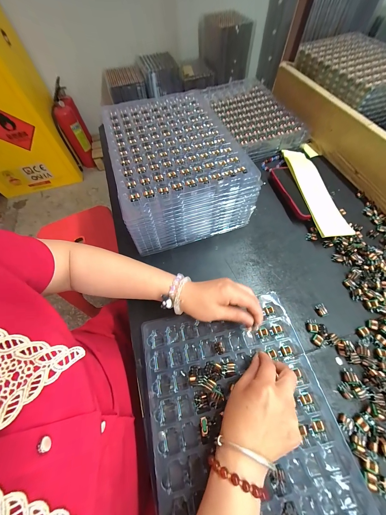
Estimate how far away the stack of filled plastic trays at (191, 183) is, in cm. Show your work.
Edges: (167, 95), (199, 240)
True size ≈ 34.0 cm
Size in the image = sqrt((199 - 167)^2 + (240 - 95)^2) = 148 px
Focal length ≈ 190 px
Depth = focal length * true size / size in the image = 190 * 34.0 / 148 = 43.6 cm
